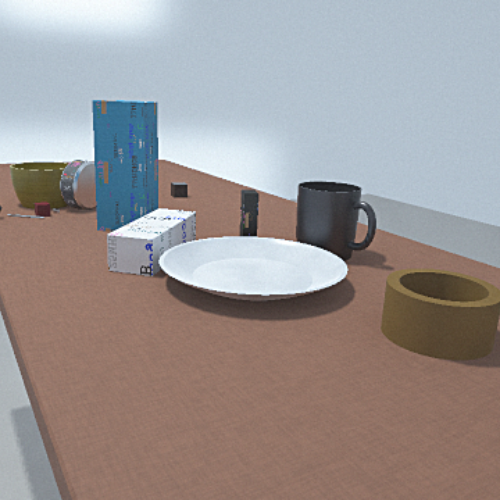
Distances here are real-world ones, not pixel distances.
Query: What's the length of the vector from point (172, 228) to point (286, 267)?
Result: about 14.9 cm
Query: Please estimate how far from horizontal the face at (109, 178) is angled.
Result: about 90 degrees
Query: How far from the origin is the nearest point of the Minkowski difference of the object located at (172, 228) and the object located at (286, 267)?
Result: about 0.6 cm
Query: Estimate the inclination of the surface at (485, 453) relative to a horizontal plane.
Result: about 0 degrees
